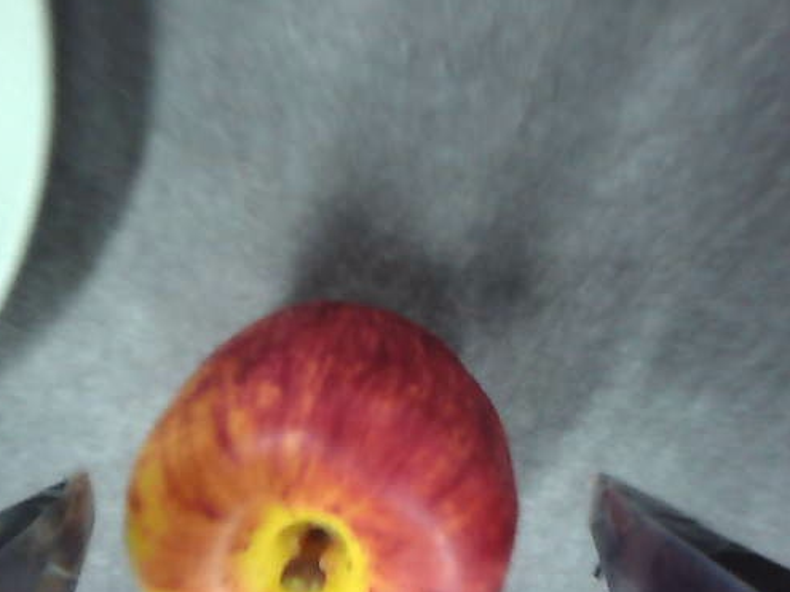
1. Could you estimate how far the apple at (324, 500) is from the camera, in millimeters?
112
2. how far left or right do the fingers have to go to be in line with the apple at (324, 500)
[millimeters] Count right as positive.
-3
